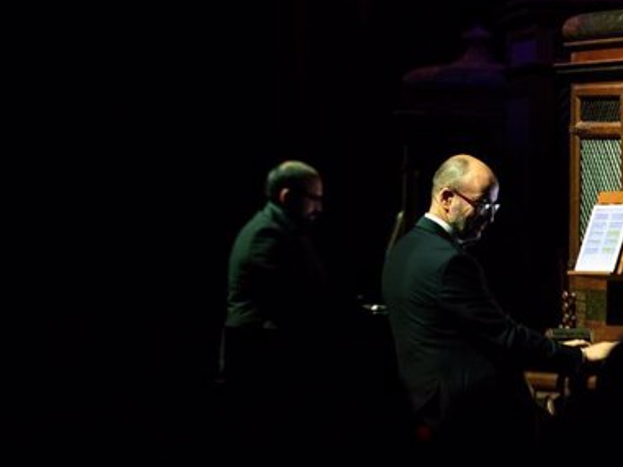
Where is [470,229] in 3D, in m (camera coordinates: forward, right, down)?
(11.16, 0.51, -0.01)

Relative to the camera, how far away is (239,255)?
15.6 m

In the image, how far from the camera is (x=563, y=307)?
13.7m

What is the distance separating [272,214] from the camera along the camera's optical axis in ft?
51.3

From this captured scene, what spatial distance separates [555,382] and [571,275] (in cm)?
54

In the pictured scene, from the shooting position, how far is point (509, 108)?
17.0 m

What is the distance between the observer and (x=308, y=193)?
51.5 ft

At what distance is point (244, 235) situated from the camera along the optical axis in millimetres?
15709

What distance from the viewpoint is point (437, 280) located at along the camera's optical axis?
10.8m

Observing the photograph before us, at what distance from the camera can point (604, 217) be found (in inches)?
516

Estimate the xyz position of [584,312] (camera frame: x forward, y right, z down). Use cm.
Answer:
(1321, 103, 30)

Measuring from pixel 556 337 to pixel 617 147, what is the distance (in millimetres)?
1417

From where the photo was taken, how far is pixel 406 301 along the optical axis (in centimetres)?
1101

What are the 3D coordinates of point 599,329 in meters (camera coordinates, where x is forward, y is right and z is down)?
(13.04, 1.07, 0.36)
